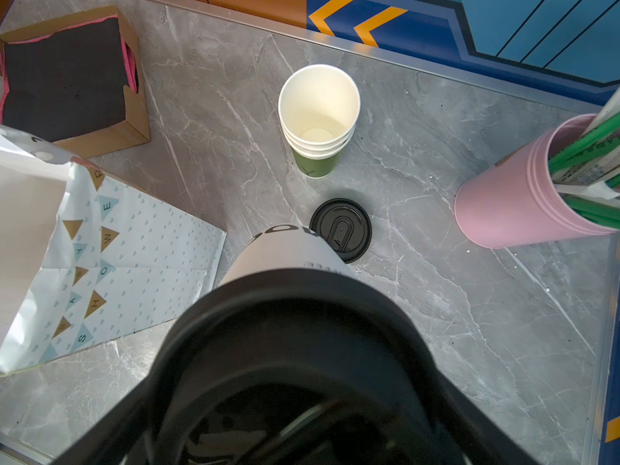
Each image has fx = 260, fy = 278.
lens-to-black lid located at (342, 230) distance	36.7 cm.
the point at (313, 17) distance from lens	45.9 cm.
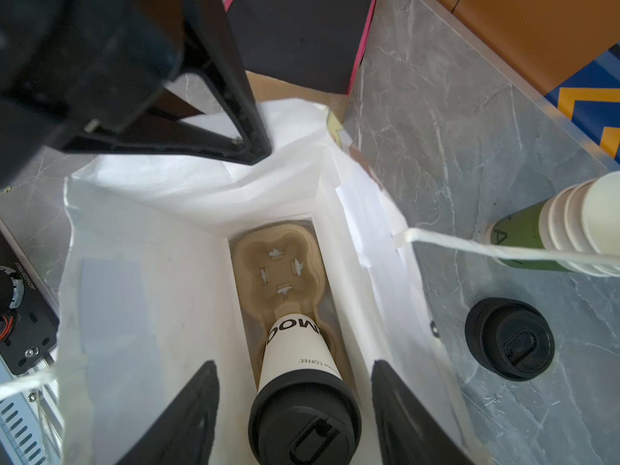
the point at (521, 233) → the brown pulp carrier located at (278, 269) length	28.9 cm.
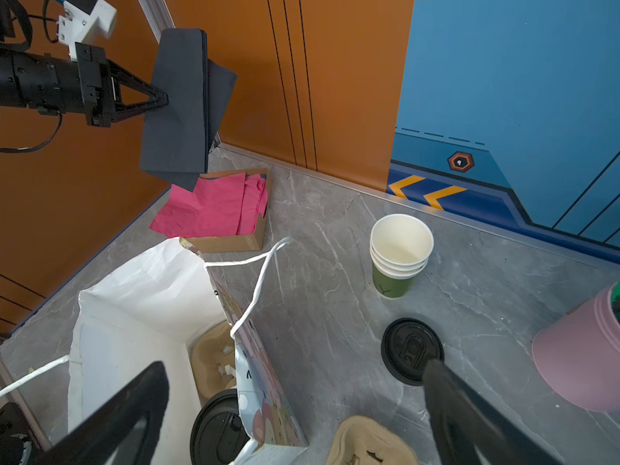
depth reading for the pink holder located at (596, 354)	32.4 cm.
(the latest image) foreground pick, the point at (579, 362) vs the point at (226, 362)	The point at (579, 362).
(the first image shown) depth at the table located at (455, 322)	38.6 cm.
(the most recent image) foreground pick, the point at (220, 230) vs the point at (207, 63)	The point at (207, 63).
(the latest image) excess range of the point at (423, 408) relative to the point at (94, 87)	10.9 cm.
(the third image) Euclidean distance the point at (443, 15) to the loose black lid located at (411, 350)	47.0 cm.
